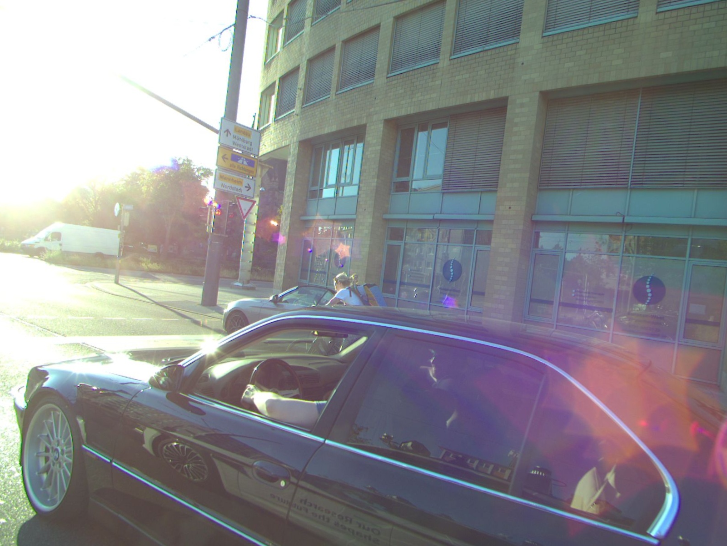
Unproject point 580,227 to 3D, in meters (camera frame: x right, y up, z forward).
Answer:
(5.79, 1.17, 11.87)

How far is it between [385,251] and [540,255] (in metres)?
5.65

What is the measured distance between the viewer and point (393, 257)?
16.0 m

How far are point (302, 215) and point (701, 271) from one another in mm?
14810

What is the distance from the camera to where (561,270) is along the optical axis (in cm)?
1209

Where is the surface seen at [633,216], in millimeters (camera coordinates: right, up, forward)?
(6678, 1333, 10971)

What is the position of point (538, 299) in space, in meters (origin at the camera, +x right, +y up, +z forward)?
(4.90, -0.71, 12.43)

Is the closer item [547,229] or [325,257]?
[547,229]

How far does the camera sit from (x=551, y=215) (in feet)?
39.7

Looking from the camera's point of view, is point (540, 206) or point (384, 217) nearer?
point (540, 206)

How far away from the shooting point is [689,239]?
1047cm

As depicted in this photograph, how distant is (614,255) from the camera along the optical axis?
11.3 meters

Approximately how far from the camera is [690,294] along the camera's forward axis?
34.0 feet

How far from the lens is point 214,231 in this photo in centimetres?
5712

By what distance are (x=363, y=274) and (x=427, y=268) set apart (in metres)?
2.35

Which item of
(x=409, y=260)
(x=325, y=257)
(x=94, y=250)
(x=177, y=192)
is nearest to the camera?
(x=409, y=260)

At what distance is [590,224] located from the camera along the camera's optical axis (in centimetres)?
1172

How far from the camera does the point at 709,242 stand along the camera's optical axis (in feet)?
35.7

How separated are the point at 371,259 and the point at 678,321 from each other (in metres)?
9.17

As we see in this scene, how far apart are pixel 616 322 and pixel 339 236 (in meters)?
12.6

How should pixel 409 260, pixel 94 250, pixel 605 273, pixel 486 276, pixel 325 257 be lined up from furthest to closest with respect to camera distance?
pixel 94 250 > pixel 325 257 > pixel 409 260 > pixel 486 276 > pixel 605 273

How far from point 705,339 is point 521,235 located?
4805mm

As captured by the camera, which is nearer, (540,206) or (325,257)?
(540,206)
